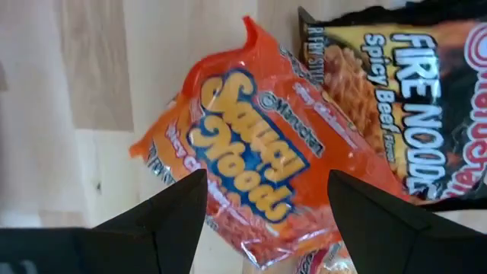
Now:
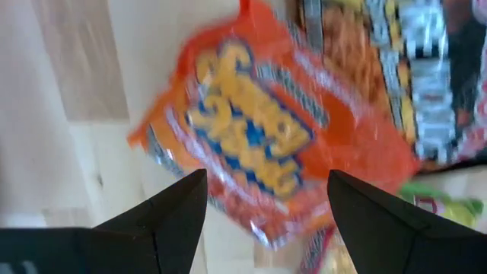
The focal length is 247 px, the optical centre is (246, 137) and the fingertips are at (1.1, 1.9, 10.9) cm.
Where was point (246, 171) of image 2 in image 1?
[240, 193]
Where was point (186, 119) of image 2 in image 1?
[187, 137]
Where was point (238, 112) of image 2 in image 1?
[237, 136]
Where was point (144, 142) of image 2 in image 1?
[145, 155]
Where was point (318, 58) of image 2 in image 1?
[318, 92]
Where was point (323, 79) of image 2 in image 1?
[321, 113]
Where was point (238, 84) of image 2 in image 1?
[239, 110]
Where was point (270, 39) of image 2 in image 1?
[273, 71]
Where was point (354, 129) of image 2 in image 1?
[348, 162]
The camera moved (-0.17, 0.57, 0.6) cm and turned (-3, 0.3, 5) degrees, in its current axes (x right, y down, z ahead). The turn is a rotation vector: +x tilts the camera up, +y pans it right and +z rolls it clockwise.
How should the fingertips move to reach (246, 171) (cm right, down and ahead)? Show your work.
Same point in image 1: (240, 193)
Lens distortion: small
Without the rotation = (240, 193) rotated by (3, -0.3, -5) degrees = (243, 180)
Disparity in y = 180 − 171 = 9 px, too small to triangulate
Depth ≈ 13.8 cm
Right of the camera = (x − centre x) × depth ÷ focal length = (246 − 246) × 13.8 ÷ 247 = 0.0 cm
Down from the camera = (y − centre y) × depth ÷ focal length = (171 − 137) × 13.8 ÷ 247 = 1.9 cm
From the fingertips = (right, down, depth) − fingertips = (0.0, 1.9, 13.8) − (1.1, 1.9, 10.9) = (-1.1, 0.0, 2.9) cm
Between the fingers? no
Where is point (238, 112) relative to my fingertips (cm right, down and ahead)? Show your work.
Same point in image 1: (237, 136)
Lens distortion: small
Without the rotation = (237, 136) rotated by (3, -0.3, -5) degrees = (235, 124)
Disparity in y = 124 − 112 = 12 px
Pixels from centre = 124 − 137 = -13 px
Depth = (focal length × move down − pixels from centre × move ahead) ÷ disparity = (247 × 0.57 − (-13) × 0.6) ÷ 12 = (140.79 − (-7.8)) ÷ 12 = 148.59 ÷ 12 = 12.4 cm
Right of the camera = (x − centre x) × depth ÷ focal length = (238 − 246) × 12.4 ÷ 247 = -0.4 cm
Down from the camera = (y − centre y) × depth ÷ focal length = (112 − 137) × 12.4 ÷ 247 = -1.3 cm
From the fingertips = (right, down, depth) − fingertips = (-0.4, -1.3, 12.4) − (1.1, 1.9, 10.9) = (-1.5, -3.2, 1.5) cm
Between the fingers? no
